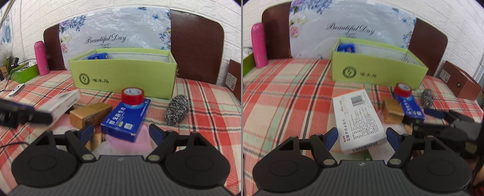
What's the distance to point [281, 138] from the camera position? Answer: 6.2 inches
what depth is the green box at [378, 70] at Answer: 11.3 inches
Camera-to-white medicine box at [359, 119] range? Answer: 5.6 inches
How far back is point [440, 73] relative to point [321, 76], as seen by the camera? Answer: 7.8 inches
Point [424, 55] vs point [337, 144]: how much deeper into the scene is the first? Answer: 9.5 inches
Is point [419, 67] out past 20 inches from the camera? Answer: no
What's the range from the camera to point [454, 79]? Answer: 15.8 inches
